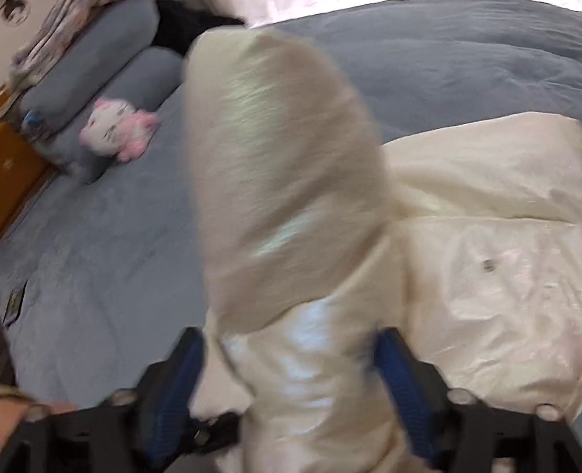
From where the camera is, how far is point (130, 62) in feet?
3.144

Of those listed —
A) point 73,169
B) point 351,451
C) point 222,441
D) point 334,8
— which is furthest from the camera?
point 334,8

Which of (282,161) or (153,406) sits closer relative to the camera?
(153,406)

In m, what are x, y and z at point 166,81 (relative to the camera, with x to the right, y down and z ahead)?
(-0.459, -0.578, 1.042)

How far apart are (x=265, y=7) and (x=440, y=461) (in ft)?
5.039

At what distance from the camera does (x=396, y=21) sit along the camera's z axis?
2.435ft

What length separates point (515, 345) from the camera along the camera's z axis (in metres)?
0.127

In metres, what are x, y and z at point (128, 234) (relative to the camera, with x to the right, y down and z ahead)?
(-0.337, -0.006, 0.616)

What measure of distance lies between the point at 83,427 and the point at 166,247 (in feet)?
1.640

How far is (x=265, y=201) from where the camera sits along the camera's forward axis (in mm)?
134

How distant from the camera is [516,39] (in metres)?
0.493

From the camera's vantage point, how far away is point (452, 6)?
700 millimetres

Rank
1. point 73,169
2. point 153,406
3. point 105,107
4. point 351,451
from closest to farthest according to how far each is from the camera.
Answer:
point 153,406 < point 351,451 < point 105,107 < point 73,169

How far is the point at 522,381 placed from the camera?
0.111m

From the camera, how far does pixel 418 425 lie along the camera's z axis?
7.5cm

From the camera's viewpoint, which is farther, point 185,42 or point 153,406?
point 185,42

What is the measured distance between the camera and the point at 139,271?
52.3cm

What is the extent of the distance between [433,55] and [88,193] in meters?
1.021

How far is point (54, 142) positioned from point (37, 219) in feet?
1.193

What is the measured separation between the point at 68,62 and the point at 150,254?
80.3cm

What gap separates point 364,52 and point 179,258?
24.14 inches

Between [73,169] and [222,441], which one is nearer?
[222,441]

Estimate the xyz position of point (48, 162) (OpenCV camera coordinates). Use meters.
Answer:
(-1.124, -0.356, 1.177)
